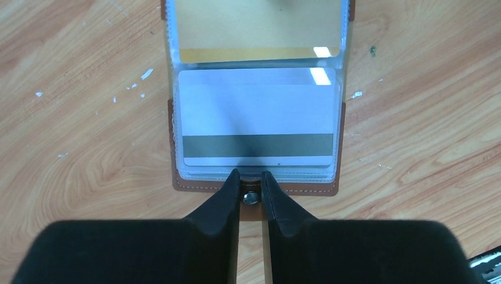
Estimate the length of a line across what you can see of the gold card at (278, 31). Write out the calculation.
Actual span ≈ 8.7 cm
Endpoints: (177, 31), (341, 31)
Apparent span = 341 − 177 = 164 px
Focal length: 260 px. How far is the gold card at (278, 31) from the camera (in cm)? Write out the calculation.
Distance from the camera = focal length × actual span / apparent span = 260 × 8.7 / 164 = 13.8 cm
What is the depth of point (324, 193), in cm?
15.9
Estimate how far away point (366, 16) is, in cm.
14.1
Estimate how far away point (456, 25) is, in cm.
14.0
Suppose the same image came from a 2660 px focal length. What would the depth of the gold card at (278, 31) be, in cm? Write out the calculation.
Distance from the camera = focal length × actual span / apparent span = 2660 × 8.7 / 164 = 141.1 cm
